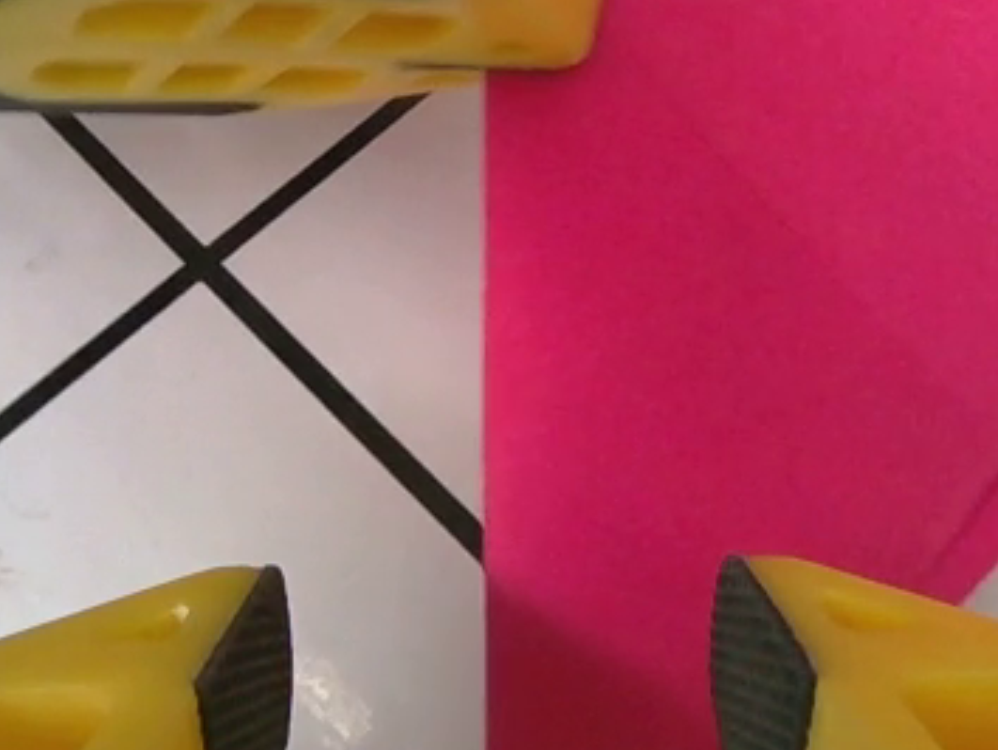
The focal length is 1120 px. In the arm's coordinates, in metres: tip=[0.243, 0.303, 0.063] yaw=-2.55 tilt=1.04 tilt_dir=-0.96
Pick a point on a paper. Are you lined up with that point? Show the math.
Paper: pixel (959, 1)
Going straight down, the gripper lands at: (513, 702)
Gap right in the image ≈ 0.065 m
Gap up in the image ≈ 0.088 m
Image right, in the arm's axes = (cos(yaw), sin(yaw)) = (cos(-2.55), sin(-2.55)) = (-0.830, -0.558)
Image up, in the arm's axes = (-sin(yaw), cos(yaw)) = (0.558, -0.830)
Move = gap right · image right + gap up · image up = 0.065 · (-0.830, -0.558) + 0.088 · (0.558, -0.830) = (-0.005, -0.109) m
Target = tip + move = (0.243, 0.303) + (-0.005, -0.109) = (0.238, 0.194) m
Distance to move = √((-0.005)² + (-0.109)²) = 0.109 m
Lined up (within 0.02 m)? 0.109 ≥ 0.02, so no
